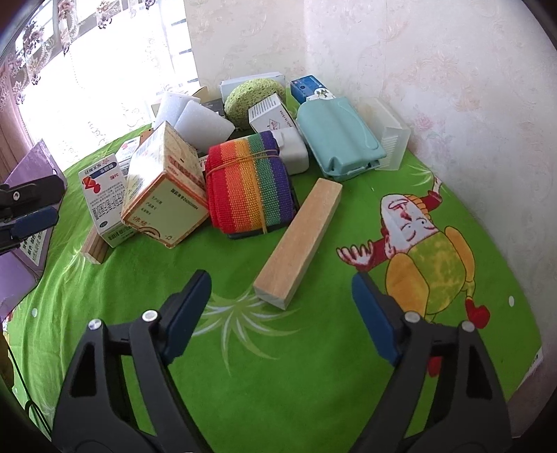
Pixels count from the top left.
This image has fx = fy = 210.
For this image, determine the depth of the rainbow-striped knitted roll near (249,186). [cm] 13.7 cm
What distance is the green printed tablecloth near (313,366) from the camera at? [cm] 9.5 cm
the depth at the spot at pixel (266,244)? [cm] 15.0 cm
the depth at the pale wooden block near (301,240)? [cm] 12.8 cm
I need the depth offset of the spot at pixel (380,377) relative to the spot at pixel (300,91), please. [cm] -14.2 cm
